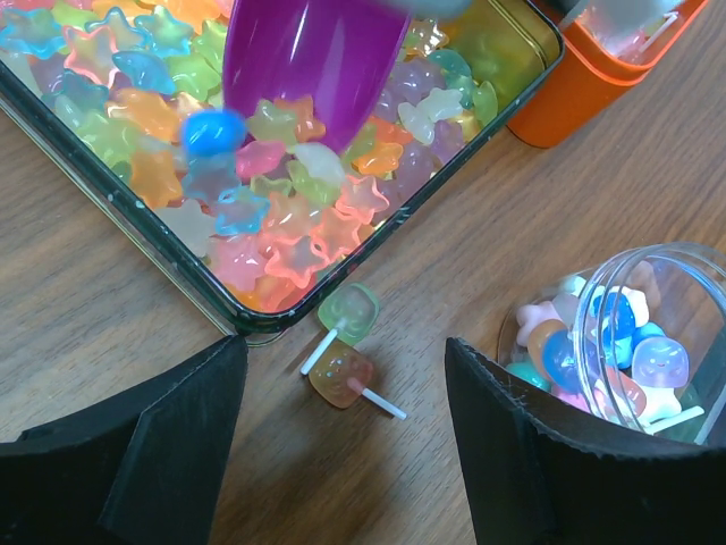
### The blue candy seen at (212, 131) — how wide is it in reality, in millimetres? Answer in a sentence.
In reality, the blue candy seen at (212, 131) is 21 millimetres wide.

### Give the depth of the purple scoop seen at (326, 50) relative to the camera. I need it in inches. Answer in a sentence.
The purple scoop seen at (326, 50) sits 6.2 inches from the camera.

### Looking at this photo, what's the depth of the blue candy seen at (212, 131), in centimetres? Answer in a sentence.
The estimated depth of the blue candy seen at (212, 131) from the camera is 14.9 centimetres.

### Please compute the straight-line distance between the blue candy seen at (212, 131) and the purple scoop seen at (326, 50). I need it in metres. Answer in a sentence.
The distance separating the blue candy seen at (212, 131) and the purple scoop seen at (326, 50) is roughly 0.050 metres.

